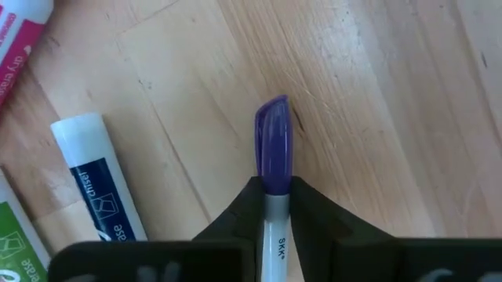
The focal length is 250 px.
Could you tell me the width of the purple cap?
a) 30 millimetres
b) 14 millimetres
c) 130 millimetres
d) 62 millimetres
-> b
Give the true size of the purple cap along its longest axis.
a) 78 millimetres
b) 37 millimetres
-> b
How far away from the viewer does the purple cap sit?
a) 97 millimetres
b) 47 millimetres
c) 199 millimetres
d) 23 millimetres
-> a
